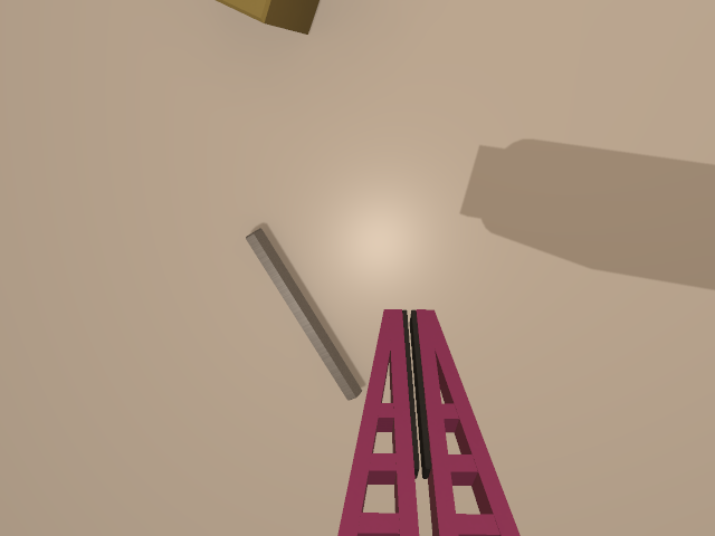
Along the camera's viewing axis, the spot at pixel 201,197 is 204 mm out.
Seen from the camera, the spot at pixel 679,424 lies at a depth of 187 mm.
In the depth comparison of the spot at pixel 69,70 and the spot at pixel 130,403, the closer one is the spot at pixel 69,70.
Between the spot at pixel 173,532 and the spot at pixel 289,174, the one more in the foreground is the spot at pixel 289,174.
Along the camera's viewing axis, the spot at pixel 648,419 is 189 mm out.
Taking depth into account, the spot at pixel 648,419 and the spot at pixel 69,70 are 265 mm apart.
